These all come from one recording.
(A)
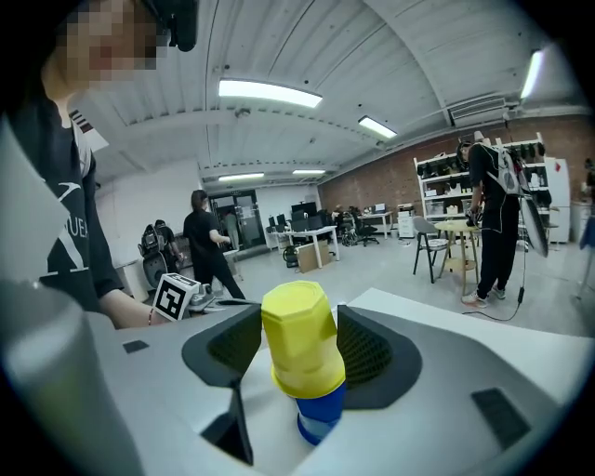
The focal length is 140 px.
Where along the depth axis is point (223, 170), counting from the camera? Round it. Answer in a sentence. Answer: I'd estimate 11 ft.
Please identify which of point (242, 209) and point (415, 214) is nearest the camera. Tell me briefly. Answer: Point (415, 214), by the look of it.
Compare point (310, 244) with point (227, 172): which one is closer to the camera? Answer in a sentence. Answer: Point (310, 244) is closest.
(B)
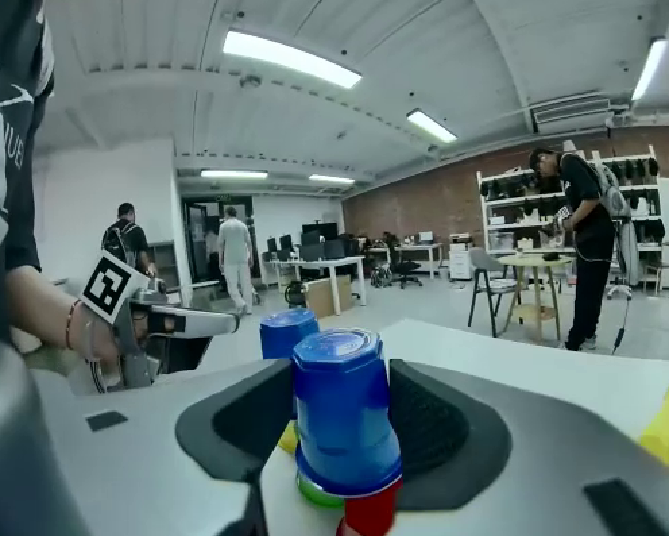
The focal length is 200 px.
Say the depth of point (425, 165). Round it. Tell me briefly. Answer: Roughly 14 ft.
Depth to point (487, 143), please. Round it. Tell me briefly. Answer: 10 ft or so.
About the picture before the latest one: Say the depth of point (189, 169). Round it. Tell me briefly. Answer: Maybe 8 ft.
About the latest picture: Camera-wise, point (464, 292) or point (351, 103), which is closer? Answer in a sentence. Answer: Point (351, 103) is nearer.
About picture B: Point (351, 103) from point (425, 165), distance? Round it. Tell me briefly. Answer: Close to 9 ft.
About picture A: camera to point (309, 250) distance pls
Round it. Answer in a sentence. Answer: The depth is 9 ft.
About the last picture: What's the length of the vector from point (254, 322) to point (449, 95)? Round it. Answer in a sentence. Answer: My estimate is 14 ft.
